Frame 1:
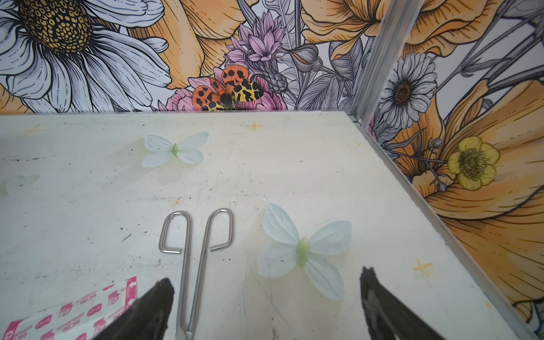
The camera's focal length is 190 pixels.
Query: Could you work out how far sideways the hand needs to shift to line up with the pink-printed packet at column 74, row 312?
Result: 16.1 centimeters to the left.
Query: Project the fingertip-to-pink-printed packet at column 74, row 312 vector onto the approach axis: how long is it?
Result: Approx. 3.5 centimeters.
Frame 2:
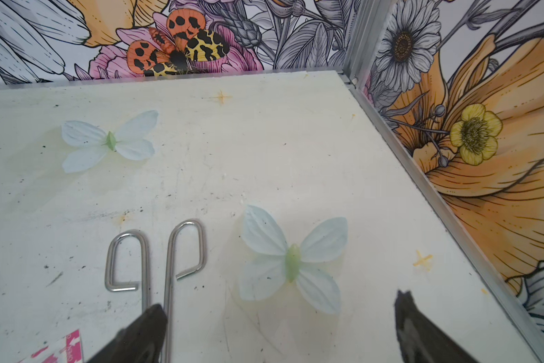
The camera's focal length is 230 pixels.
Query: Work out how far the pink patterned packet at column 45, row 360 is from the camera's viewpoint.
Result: Approx. 15.4 centimeters.
